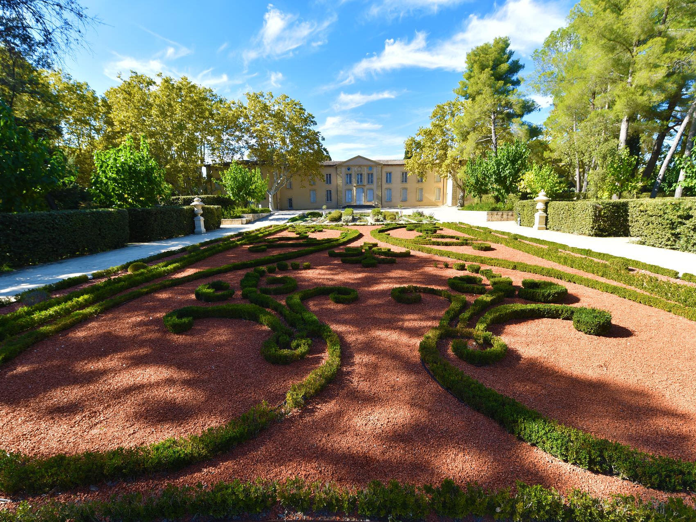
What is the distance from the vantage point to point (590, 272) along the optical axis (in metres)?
5.60

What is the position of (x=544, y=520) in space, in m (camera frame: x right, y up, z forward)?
(0.89, -1.18, 1.40)

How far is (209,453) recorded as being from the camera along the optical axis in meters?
1.71

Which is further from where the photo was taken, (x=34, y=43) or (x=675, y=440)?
(x=34, y=43)

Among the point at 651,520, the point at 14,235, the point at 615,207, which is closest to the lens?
the point at 651,520

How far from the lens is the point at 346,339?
317cm

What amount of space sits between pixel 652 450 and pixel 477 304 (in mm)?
2080

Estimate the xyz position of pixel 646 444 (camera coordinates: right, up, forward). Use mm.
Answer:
(1761, -1080, 1822)

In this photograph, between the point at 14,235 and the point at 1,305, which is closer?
the point at 1,305

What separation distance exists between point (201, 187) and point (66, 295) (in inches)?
1167

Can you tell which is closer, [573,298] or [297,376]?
[297,376]

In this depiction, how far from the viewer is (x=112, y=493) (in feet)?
5.02

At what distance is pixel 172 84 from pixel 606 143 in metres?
30.3

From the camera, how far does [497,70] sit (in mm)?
26682

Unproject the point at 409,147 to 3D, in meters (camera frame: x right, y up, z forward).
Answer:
(6.60, 12.31, 33.40)

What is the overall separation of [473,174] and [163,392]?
74.3 ft

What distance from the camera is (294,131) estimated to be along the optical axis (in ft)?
102

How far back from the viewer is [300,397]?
7.09ft

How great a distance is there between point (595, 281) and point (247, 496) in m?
5.56

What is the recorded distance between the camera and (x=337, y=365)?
256cm

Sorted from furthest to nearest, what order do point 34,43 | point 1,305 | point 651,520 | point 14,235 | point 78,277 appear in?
point 34,43
point 14,235
point 78,277
point 1,305
point 651,520

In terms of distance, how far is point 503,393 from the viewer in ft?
7.47

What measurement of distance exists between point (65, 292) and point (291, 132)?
29.7m
